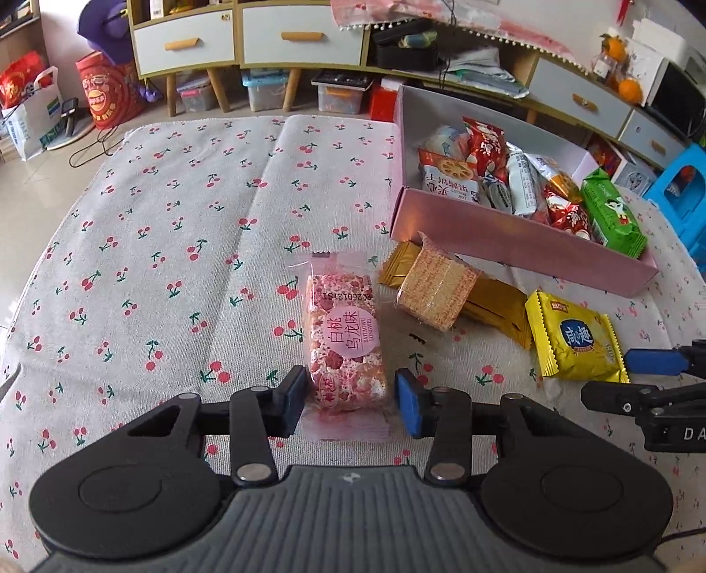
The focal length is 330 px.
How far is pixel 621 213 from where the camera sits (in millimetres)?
214

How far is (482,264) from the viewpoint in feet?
0.719

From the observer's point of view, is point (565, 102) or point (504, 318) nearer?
point (504, 318)

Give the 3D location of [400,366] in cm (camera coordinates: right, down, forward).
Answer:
(2.7, 3.6, 17.2)

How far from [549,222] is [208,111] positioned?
1157mm

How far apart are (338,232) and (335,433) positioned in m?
0.134

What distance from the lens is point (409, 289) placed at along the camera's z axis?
17.4 cm

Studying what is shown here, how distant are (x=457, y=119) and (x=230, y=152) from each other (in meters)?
0.239

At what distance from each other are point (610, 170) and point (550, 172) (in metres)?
1.268

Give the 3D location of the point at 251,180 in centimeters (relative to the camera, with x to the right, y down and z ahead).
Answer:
(-8.0, -9.7, 24.7)

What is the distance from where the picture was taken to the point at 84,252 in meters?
0.192

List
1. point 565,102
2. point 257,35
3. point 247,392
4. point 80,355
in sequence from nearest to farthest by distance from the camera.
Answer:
point 247,392 → point 80,355 → point 257,35 → point 565,102

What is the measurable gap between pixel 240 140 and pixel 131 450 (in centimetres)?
29.9

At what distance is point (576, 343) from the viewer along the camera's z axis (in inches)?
6.40

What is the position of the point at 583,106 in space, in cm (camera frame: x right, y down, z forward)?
(82.1, -68.0, 78.0)

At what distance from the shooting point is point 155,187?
0.238 m

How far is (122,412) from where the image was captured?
5.48 inches

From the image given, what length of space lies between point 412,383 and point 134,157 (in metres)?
0.332

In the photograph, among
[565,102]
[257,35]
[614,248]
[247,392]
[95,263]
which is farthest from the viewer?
[565,102]

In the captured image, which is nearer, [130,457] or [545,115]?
[130,457]

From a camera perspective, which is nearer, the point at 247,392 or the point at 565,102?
the point at 247,392

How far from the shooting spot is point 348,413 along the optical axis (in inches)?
5.50

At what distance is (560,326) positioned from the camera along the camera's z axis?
0.168m
